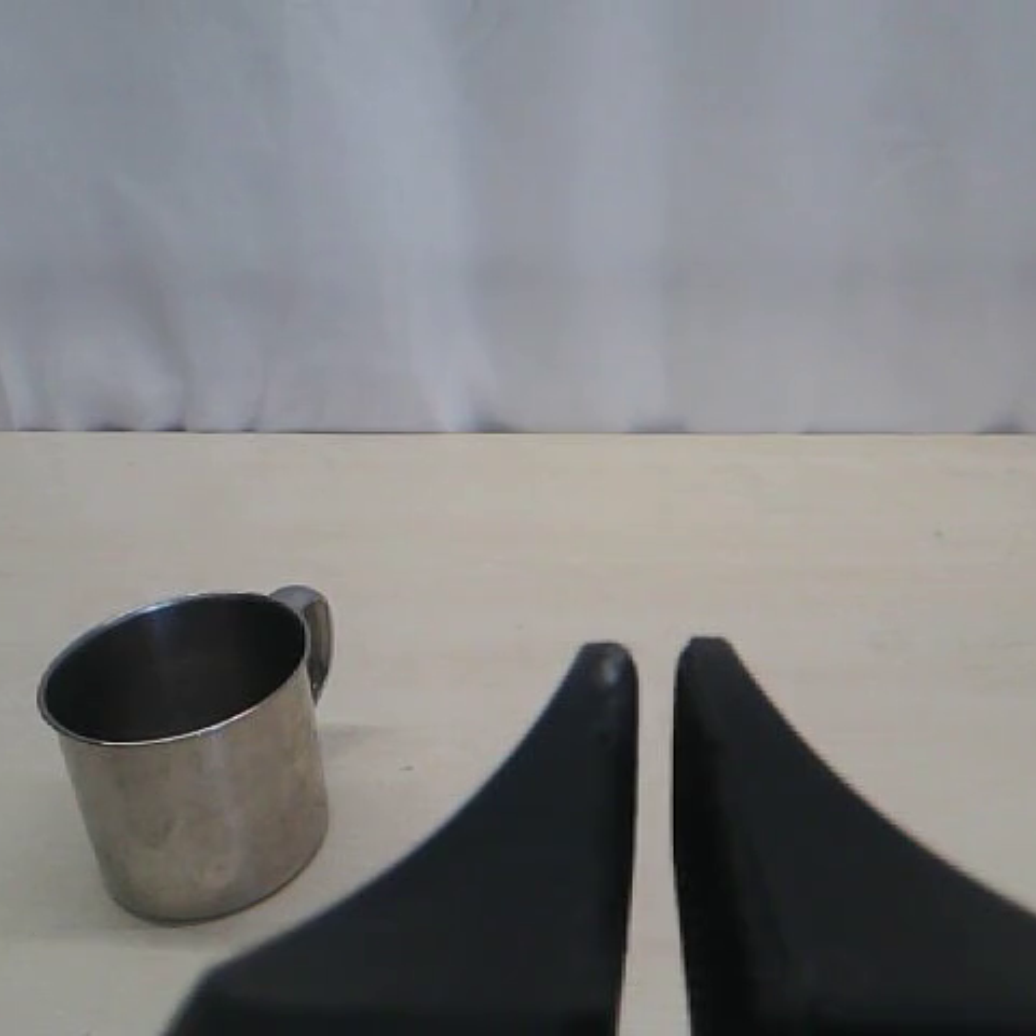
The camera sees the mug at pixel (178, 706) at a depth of 402 mm.
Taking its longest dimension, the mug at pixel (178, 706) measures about 111 mm.
